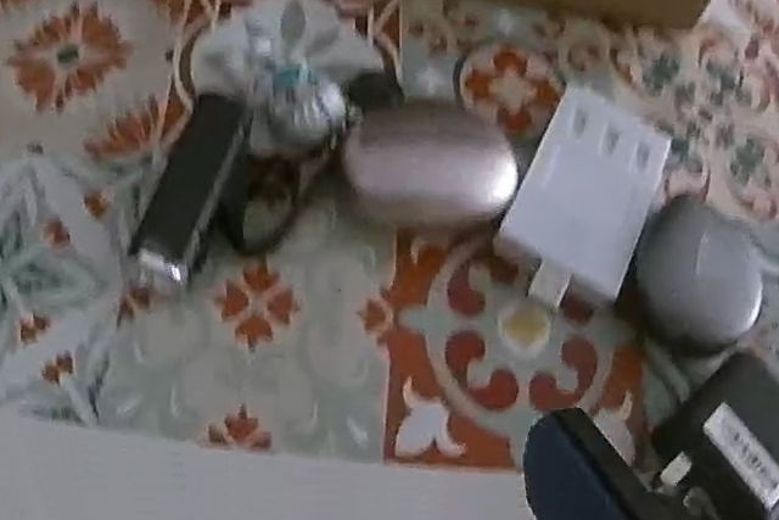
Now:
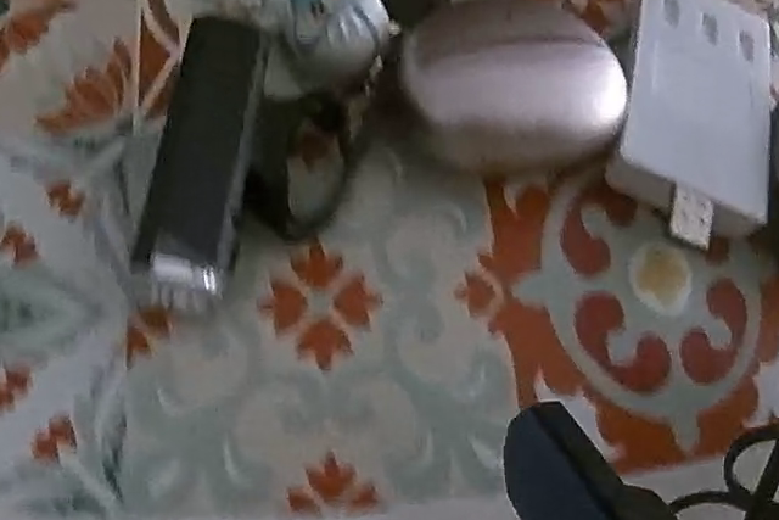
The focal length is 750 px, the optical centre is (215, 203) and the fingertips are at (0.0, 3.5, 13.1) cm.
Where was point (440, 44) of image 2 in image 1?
[378, 132]
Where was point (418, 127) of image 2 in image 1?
[350, 190]
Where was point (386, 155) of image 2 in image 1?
[327, 206]
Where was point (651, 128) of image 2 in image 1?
[532, 215]
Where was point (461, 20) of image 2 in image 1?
[399, 116]
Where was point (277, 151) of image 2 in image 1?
[241, 193]
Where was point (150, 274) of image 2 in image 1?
[138, 263]
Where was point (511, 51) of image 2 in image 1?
[431, 144]
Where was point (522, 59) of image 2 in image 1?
[438, 151]
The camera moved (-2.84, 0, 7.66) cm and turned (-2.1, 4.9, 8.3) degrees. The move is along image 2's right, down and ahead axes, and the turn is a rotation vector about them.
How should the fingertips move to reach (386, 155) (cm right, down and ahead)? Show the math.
In image 1: (327, 206)
Lens distortion: small
Without the rotation = (327, 206) rotated by (2.1, -4.9, -8.3) degrees = (260, 167)
Parallax in x = 260 - 386 = -126 px
Pixels from centre = 260 - 215 = 45 px
Depth = (focal length * move right - pixels from centre * move ahead) / parallax = (750 * (-2.84) - 45 * 7.66) / (-126) = (-2130 - 344.7) / (-126) = -2474.7 / (-126) = 19.6 cm
Right of the camera = (x - centre x) * depth / focal length = (386 - 215) * 19.6 / 750 = 4.5 cm
Down from the camera = (y - centre y) * depth / focal length = (155 - 203) * 19.6 / 750 = -1.3 cm
From the fingertips = (right, down, depth) - fingertips = (4.5, -1.3, 19.6) - (0.0, 3.5, 13.1) = (4.5, -4.8, 6.5) cm
Is that point where the fingertips would close? no
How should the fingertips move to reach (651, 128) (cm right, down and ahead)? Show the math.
In image 1: (532, 215)
Lens distortion: too large to triangulate
Depth by eye ≈ 17.3 cm
Right of the camera ≈ 11.5 cm
Down from the camera ≈ -2.0 cm
From the fingertips = (right, down, depth) - fingertips = (11.5, -2.0, 17.3) - (0.0, 3.5, 13.1) = (11.5, -5.5, 4.2) cm
Is that point where the fingertips would close? no
